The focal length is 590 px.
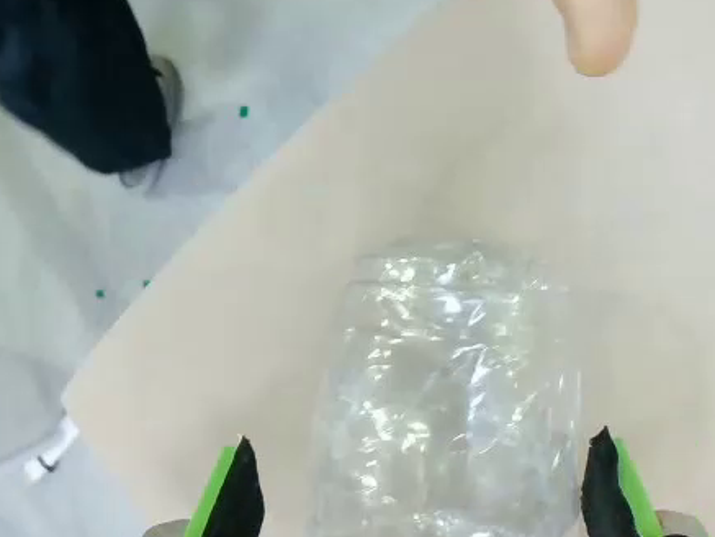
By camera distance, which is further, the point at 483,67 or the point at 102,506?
the point at 102,506

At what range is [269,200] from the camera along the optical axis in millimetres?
197

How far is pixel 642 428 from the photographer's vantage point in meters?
0.169

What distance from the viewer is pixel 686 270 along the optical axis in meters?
0.161

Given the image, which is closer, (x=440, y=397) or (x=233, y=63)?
(x=440, y=397)

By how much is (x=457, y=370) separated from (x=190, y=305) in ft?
0.321

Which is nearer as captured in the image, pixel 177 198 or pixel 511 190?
pixel 511 190

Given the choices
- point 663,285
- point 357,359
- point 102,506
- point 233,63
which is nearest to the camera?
point 663,285

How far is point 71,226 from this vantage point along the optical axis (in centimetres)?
129.6

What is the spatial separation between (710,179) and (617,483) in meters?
0.101

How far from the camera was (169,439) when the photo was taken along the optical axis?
21.9cm

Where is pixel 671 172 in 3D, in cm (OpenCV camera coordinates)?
(9.4, -3.0, 16.0)

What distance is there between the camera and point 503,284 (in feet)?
0.581

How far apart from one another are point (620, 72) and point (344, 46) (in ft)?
3.123

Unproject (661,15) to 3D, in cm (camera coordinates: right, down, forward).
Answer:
(9.2, -7.9, 15.5)

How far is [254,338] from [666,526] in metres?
0.146

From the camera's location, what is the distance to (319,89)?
1062 millimetres

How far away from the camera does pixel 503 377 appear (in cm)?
17.7

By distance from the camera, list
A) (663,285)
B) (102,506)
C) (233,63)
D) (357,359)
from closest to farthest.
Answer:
(663,285) → (357,359) → (233,63) → (102,506)

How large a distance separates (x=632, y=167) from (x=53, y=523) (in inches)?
69.73

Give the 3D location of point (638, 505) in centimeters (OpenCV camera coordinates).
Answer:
(5.4, 4.6, 10.0)

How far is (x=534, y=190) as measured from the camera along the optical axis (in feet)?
0.565
